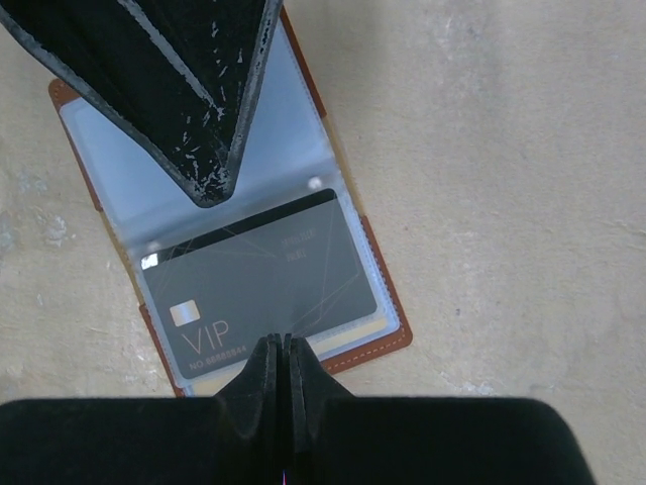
Let me know the depth of the spot at pixel column 488, row 259. Answer in cm. Digits only. 19.2
Along the viewing direction, how far away is the spot at pixel column 84, row 272, in cm? Digits only. 18.4
Distance of the spot at pixel column 644, row 73 from camera < 12cm? No.
For the log: distance between the spot at pixel column 400, row 282 and the spot at pixel column 488, row 259, in cm? Digits only. 3.9
What distance separates the spot at pixel column 102, row 81 from the camera, in cm? Digits only. 10.4
From where this photo was taken, how far away is the spot at pixel column 604, row 214, in cm? Digits only. 19.5
How far is the spot at pixel column 561, row 156 from me, looking through this camera, in cm? Digits only. 19.3
